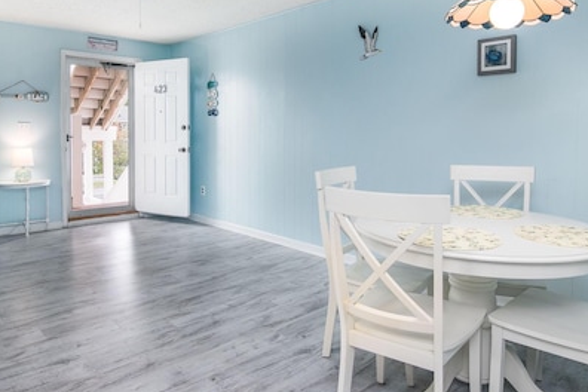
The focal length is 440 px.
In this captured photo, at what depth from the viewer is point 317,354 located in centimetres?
242

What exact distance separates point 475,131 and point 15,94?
4.85 metres

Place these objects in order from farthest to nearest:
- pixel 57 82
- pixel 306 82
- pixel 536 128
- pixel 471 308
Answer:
pixel 57 82, pixel 306 82, pixel 536 128, pixel 471 308

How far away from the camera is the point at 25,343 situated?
247 centimetres

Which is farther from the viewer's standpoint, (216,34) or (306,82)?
(216,34)

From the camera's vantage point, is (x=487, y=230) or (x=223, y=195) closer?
(x=487, y=230)

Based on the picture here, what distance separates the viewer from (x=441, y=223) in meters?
1.42

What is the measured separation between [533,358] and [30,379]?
2.39 meters

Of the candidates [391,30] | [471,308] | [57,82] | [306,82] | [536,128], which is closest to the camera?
[471,308]

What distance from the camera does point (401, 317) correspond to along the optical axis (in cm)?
161

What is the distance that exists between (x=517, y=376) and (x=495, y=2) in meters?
1.62

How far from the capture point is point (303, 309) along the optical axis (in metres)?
2.99

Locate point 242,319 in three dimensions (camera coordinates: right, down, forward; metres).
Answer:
(-0.33, 0.77, 2.82)

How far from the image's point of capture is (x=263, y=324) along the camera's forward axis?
276 cm

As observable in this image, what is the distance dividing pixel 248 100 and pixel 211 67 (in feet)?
2.88

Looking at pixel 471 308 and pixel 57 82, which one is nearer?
pixel 471 308

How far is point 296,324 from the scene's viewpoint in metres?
2.77

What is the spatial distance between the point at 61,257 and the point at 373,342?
3.47 meters

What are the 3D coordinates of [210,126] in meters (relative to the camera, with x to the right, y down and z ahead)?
(-1.08, -0.89, 5.49)

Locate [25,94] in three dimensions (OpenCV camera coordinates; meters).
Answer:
(-3.11, -1.19, 4.90)

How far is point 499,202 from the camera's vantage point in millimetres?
2804

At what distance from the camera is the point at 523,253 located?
1.63 meters

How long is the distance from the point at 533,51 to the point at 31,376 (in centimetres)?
337
